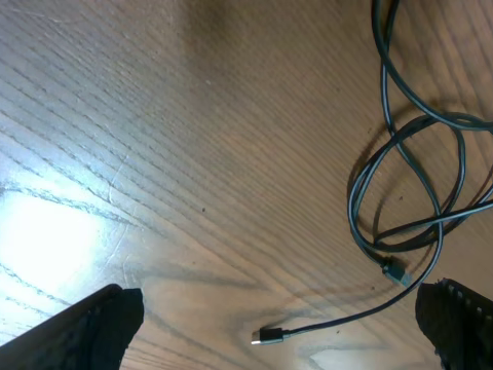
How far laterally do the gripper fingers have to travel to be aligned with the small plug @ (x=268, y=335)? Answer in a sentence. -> The off-center distance of the small plug @ (x=268, y=335) from the gripper centerline is 0.008 m left.
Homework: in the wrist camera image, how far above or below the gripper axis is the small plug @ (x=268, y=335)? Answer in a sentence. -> In the wrist camera image, the vertical offset of the small plug @ (x=268, y=335) from the gripper's pointing line is 0.171 m down.
